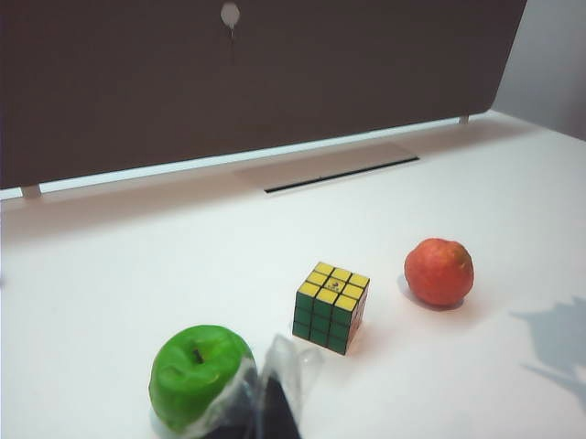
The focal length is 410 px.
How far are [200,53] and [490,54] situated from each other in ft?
2.45

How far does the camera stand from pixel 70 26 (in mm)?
526

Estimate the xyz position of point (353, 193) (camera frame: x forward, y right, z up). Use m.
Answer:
(0.707, 0.091, 0.046)

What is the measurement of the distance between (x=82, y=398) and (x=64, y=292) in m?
0.15

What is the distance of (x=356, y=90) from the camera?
2.765ft

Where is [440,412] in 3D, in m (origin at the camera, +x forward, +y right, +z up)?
(0.357, 0.119, -0.164)

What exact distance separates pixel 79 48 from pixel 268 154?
373mm

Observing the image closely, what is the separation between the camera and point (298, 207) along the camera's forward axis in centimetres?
65.0

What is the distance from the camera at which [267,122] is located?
2.498 ft

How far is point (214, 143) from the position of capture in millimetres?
722

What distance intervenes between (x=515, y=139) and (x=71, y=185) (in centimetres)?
97.8

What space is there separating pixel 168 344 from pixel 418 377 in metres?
0.23

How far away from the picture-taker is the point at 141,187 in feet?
2.19

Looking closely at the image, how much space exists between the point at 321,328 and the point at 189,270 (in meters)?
0.19

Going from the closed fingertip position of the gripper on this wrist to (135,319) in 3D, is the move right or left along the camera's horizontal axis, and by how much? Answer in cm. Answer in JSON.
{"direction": "left", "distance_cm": 15.7}

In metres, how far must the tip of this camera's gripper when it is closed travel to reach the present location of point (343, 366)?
0.32

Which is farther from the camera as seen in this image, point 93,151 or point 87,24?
point 93,151

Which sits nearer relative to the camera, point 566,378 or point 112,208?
point 566,378

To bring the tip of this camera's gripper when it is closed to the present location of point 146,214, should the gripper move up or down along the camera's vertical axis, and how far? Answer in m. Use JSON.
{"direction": "up", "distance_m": 0.047}

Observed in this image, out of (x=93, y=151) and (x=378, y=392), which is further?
(x=93, y=151)

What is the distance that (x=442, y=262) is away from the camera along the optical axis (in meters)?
0.44

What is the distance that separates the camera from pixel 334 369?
387 mm

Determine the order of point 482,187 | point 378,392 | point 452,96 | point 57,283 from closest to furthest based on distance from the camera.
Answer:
point 378,392
point 57,283
point 482,187
point 452,96

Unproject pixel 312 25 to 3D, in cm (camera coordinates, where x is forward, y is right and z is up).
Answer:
(71.6, 2.0, 33.6)

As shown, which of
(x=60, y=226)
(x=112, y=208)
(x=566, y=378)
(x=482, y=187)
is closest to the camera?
(x=566, y=378)

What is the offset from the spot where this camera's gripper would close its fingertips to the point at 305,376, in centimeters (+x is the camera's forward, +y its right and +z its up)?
(28.3, 1.3, -10.4)

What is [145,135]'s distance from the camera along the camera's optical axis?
2.123 feet
